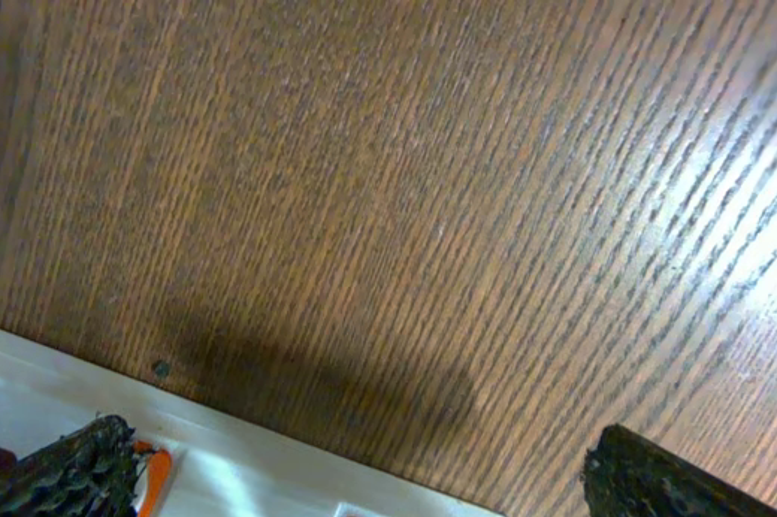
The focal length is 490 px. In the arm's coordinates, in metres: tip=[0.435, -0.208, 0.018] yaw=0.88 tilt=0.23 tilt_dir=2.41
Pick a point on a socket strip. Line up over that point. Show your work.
Socket strip: pixel (251, 463)
Going straight down, the gripper lands at: (365, 387)
Gap right in the picture ~ -0.024 m
Gap up in the picture ~ -0.010 m
Picture right, in the arm's axes = (cos(yaw), sin(yaw)) = (cos(0.88), sin(0.88)) = (0.637, 0.771)
Picture up, in the arm's axes = (-sin(yaw), cos(yaw)) = (-0.771, 0.637)
Move = gap right * picture right + gap up * picture up = -0.024 * (0.637, 0.771) + (-0.010) * (-0.771, 0.637) = (-0.008, -0.025) m
New position = tip + move = (0.435, -0.208) + (-0.008, -0.025) = (0.427, -0.233) m
Length of the move = sqrt((-0.008)**2 + (-0.025)**2) = 0.026 m
Lined up to begin with (within 0.02 m)? 0.026 >= 0.02, so no
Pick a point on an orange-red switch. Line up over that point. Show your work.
Orange-red switch: pixel (156, 481)
Going straight down, the gripper lands at: (365, 387)
Gap right in the picture ~ -0.044 m
Gap up in the picture ~ -0.010 m
Picture right, in the arm's axes = (cos(yaw), sin(yaw)) = (cos(0.88), sin(0.88)) = (0.637, 0.771)
Picture up, in the arm's axes = (-sin(yaw), cos(yaw)) = (-0.771, 0.637)
Move = gap right * picture right + gap up * picture up = -0.044 * (0.637, 0.771) + (-0.010) * (-0.771, 0.637) = (-0.020, -0.040) m
New position = tip + move = (0.435, -0.208) + (-0.020, -0.040) = (0.415, -0.248) m
Length of the move = sqrt((-0.020)**2 + (-0.040)**2) = 0.045 m
Lined up to begin with (within 0.02 m)? 0.045 >= 0.02, so no
